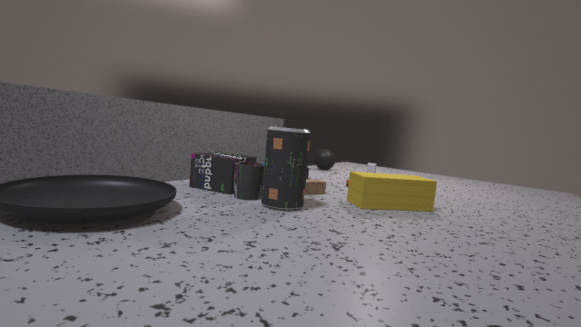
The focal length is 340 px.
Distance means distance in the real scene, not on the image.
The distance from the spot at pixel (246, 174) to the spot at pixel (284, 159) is 8.4 cm.
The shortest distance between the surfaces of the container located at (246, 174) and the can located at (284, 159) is 1.4 cm.
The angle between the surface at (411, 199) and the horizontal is 90°.
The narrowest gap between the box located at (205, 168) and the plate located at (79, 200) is 9.9 cm.
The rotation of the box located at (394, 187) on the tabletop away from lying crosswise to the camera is 13°.
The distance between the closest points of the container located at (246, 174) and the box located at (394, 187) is 15.7 cm.
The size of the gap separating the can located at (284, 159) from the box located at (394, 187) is 10.1 cm.
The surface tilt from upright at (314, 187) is 0°.
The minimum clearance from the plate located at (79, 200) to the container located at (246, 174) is 10.5 cm.
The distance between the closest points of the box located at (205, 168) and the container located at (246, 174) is 0.5 cm.
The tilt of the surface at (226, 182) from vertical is 0°.
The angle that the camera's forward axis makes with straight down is 84°.
